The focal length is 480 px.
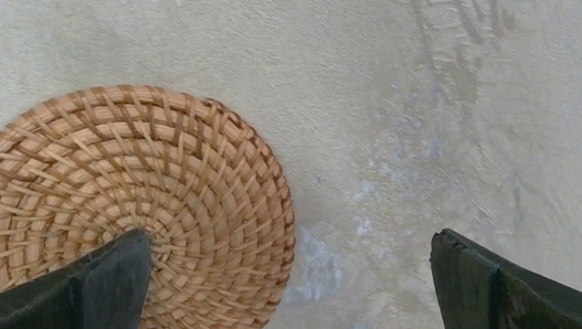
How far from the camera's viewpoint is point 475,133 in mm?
190

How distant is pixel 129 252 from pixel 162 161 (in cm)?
3.2

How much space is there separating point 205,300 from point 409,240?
8.4 cm

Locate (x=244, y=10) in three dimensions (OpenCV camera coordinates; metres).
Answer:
(-0.014, -0.048, 0.152)

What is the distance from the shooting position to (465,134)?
0.189 meters

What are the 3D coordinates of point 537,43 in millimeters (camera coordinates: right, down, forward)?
(97, -47, 190)

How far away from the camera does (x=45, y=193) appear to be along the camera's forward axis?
5.58 inches

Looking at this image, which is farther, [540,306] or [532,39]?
[532,39]

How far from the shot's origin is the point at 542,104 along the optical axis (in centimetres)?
19.7

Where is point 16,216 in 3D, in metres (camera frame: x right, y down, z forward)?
(-0.081, 0.015, 0.140)

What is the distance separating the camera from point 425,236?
195 mm

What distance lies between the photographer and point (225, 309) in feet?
0.554

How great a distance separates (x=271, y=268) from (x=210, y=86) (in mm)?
67

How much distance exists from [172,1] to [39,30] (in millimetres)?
38

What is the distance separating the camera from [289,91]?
16.2cm

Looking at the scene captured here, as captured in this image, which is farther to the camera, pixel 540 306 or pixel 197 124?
pixel 197 124

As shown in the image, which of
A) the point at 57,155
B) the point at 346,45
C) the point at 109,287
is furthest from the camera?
the point at 346,45

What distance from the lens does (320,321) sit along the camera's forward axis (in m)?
0.188

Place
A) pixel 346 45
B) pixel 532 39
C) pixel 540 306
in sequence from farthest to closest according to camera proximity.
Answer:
pixel 532 39
pixel 346 45
pixel 540 306

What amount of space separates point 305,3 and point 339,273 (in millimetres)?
99

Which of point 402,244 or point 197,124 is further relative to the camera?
point 402,244

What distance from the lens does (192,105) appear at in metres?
0.148

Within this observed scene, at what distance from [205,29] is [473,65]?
0.101 m
